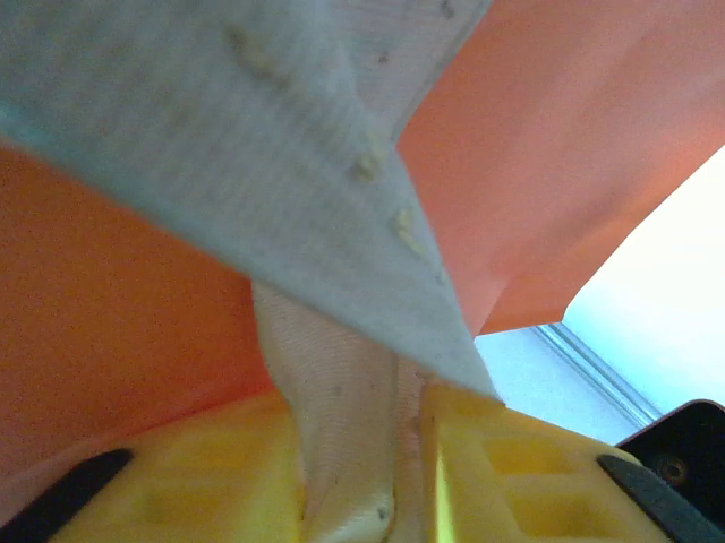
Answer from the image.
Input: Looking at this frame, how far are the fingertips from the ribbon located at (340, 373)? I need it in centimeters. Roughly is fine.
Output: 2cm
